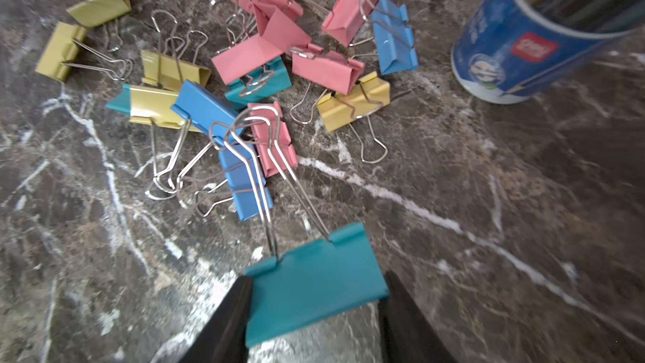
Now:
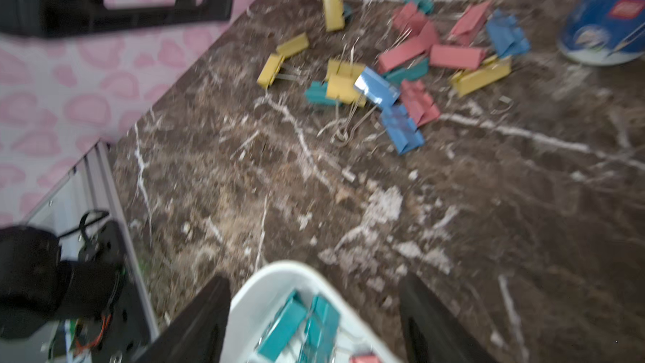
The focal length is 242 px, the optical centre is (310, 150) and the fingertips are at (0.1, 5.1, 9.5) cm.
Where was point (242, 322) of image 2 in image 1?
out of view
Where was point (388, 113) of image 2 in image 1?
[229, 155]
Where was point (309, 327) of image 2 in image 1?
out of view
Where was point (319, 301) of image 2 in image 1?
out of view
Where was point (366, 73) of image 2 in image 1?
[190, 88]
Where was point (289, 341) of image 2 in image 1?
out of view
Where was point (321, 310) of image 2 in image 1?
out of view
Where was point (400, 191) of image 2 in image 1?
[239, 279]
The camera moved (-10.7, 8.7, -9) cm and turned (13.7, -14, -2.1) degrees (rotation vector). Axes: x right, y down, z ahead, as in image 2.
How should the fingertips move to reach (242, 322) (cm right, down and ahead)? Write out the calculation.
Same point in image 1: out of view, so can't triangulate
Estimated depth ≈ 20.8 cm
Right of the camera ≈ -5.8 cm
Down from the camera ≈ 13.8 cm
From the fingertips = (right, down, depth) − fingertips = (-5.8, 13.8, 20.8) − (0.1, 5.1, 9.5) = (-5.9, 8.7, 11.3) cm
Between the fingers? no
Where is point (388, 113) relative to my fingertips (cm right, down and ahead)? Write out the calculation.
Same point in image 1: (229, 155)
Lens distortion: small
Corrected for the turn = (229, 155) rotated by (-13.7, 14, 2.1) degrees = (288, 211)
Shift in x = 288 − 388 = -100 px
Pixels from centre = 288 − 310 = -22 px
Depth = (focal length × move right − pixels from centre × move ahead) / shift = (242 × (-10.7) − (-22) × (-9)) / (-100) = (-2589.4 − 198) / (-100) = -2787.4 / (-100) = 27.9 cm
Right of the camera ≈ 9.1 cm
Down from the camera ≈ -4.0 cm
From the fingertips = (right, down, depth) − fingertips = (9.1, -4.0, 27.9) − (0.1, 5.1, 9.5) = (9.0, -9.1, 18.4) cm
Between the fingers? no
